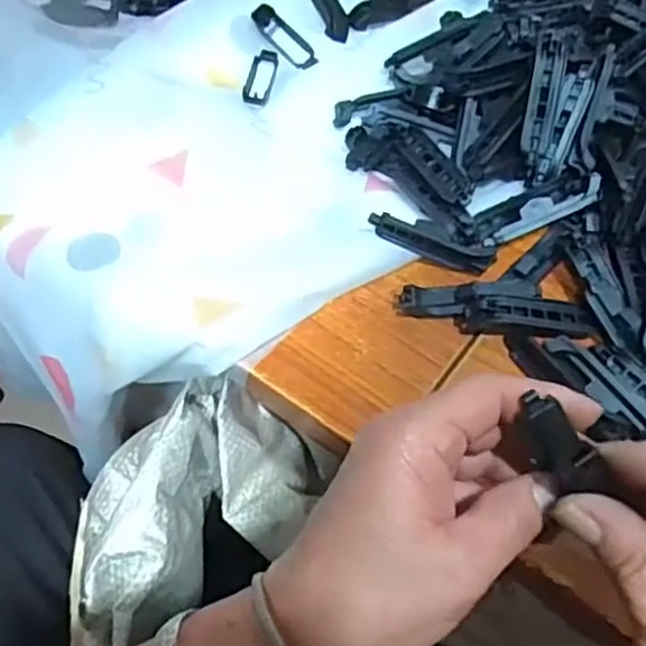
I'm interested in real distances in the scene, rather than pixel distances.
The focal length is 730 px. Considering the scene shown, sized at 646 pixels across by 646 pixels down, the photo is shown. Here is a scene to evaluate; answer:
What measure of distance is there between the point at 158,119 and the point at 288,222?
0.107 m

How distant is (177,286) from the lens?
1.424 ft

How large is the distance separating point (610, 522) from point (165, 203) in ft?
1.016

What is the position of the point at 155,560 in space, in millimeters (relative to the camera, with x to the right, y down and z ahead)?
(-95, 135, 411)

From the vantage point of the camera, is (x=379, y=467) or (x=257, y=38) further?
(x=257, y=38)

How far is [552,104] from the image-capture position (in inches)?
16.87

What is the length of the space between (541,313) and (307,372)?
13.3 centimetres

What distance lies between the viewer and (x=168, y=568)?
0.418m

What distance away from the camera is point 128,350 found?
0.421 meters

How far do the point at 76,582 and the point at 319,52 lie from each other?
37.7 centimetres

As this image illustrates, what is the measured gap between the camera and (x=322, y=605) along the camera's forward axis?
0.242 meters

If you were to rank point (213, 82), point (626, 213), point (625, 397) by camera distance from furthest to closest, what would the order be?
point (213, 82) → point (626, 213) → point (625, 397)

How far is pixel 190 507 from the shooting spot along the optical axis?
0.462 meters

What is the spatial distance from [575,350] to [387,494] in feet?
0.609

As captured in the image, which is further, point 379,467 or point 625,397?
point 625,397

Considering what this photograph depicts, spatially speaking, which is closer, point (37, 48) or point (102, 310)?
point (102, 310)

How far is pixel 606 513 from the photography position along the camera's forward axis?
0.830 ft

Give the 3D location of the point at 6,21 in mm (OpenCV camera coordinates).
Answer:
(-223, -212, 512)

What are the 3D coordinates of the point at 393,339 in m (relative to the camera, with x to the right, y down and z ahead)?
(0.040, 0.009, 0.412)

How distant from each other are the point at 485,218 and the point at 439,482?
227 mm

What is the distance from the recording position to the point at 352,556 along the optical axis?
24.4cm

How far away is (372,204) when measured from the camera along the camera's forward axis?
0.453 metres

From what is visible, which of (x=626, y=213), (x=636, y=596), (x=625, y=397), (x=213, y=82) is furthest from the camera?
(x=213, y=82)
